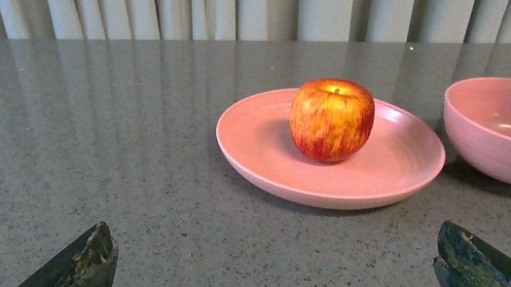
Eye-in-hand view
camera-to-bowl distance:
15.1 inches.
the apple grip opening:
2.6 inches.
point-to-point distance the bowl near x=493, y=116–the apple near x=332, y=111:
7.9 inches.
